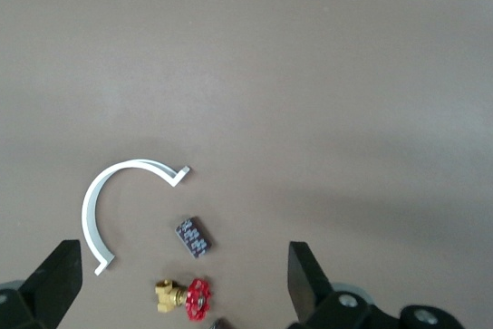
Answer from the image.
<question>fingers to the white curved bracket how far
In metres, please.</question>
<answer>0.310 metres</answer>
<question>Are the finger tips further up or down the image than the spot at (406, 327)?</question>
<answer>up</answer>
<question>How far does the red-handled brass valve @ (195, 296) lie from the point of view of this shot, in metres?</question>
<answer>0.444 metres</answer>
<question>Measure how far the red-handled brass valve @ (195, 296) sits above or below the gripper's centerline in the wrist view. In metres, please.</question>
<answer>down 0.176 metres</answer>
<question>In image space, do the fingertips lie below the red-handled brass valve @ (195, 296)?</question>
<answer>no</answer>
